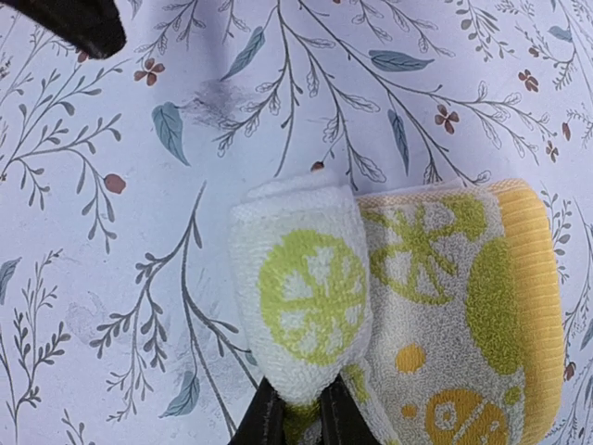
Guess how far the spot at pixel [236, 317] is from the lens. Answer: Approx. 113 mm.
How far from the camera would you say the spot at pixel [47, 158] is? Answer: Approx. 115 mm.
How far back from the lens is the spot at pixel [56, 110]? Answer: Approx. 118 mm.
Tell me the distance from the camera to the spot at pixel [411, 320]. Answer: Approx. 104 mm.
